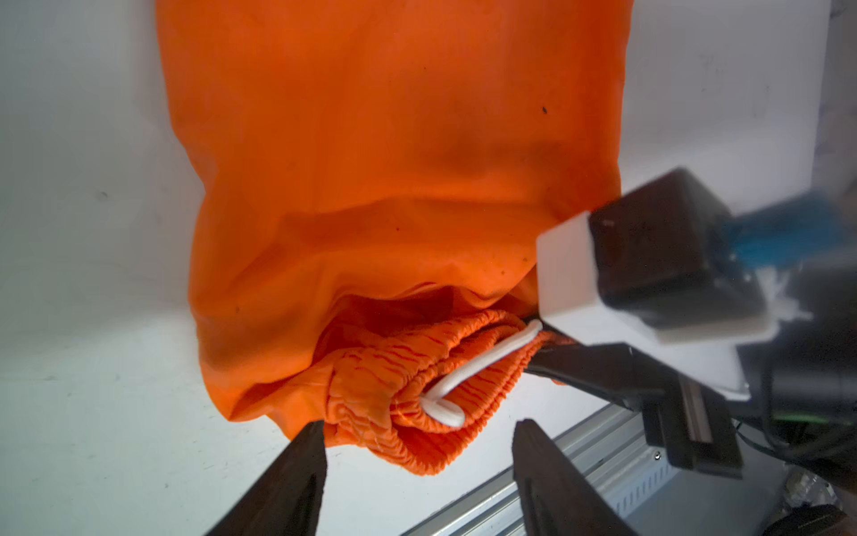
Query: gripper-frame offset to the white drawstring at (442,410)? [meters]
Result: Right by 0.008 m, down by 0.033 m and forward by 0.034 m.
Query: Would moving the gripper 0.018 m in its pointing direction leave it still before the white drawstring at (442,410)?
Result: Yep.
